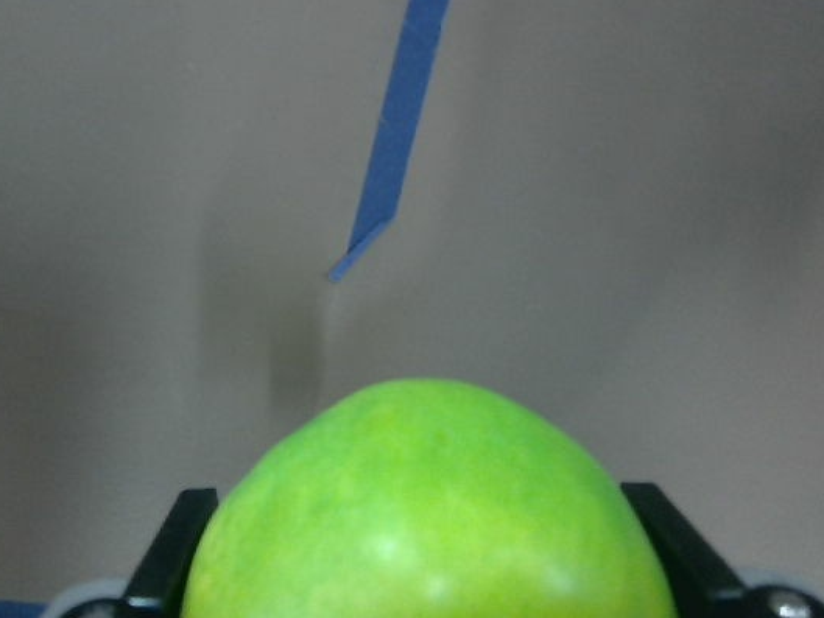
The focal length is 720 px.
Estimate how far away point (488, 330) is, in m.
0.193
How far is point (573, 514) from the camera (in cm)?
12.3
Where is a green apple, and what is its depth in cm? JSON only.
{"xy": [427, 500], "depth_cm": 12.1}
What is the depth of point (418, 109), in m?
0.178
